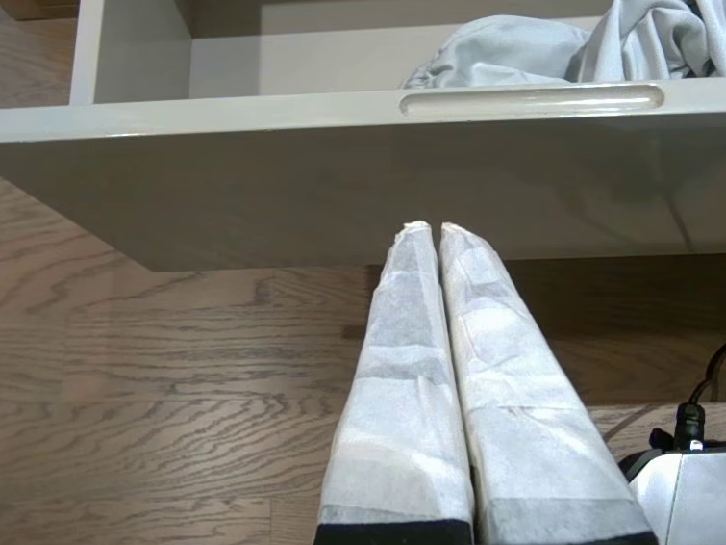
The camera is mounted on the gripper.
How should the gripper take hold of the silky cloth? pinch a raised fold gently
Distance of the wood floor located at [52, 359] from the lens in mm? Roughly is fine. 903 mm
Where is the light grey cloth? in the open drawer
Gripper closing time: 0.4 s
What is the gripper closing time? 0.4 s
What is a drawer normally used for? A drawer is normally used for storing things such as clothes.
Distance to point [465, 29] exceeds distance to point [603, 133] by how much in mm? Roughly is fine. 181 mm
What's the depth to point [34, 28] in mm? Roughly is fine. 1069 mm
